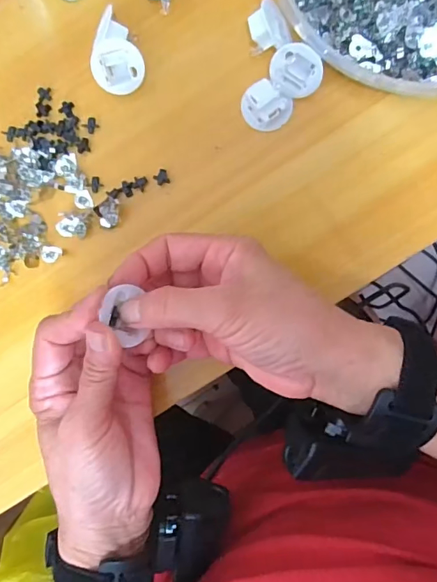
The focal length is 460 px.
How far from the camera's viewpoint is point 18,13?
1.056 ft

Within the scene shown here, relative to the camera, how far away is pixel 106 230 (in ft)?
1.02

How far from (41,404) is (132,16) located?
260 mm

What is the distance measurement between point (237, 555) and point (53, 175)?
0.27 meters

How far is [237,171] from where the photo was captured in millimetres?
305

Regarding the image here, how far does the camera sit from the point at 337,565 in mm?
234

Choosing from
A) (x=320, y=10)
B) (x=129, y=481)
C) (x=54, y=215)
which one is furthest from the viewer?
(x=54, y=215)

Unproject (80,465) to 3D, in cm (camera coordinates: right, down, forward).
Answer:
(-7.0, 8.9, 23.3)

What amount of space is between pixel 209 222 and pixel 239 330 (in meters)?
0.11

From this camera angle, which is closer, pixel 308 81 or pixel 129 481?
pixel 129 481

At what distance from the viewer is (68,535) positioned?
0.24 metres

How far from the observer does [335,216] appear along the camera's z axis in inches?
11.70

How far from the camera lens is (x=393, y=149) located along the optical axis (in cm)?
29.5

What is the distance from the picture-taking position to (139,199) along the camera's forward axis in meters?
0.31

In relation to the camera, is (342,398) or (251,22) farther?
(251,22)

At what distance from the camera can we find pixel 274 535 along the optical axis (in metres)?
0.27

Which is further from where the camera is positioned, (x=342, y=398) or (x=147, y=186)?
(x=147, y=186)

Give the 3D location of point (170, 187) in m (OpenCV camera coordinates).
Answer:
(-0.032, -0.070, 0.309)

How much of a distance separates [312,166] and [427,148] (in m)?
0.07

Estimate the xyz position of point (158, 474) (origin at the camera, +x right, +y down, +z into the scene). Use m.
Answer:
(-0.036, 0.108, 0.270)

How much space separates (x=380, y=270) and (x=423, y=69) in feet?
0.40

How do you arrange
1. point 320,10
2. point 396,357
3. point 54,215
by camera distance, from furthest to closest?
point 54,215 > point 320,10 > point 396,357

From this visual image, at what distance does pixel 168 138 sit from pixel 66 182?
3.01 inches
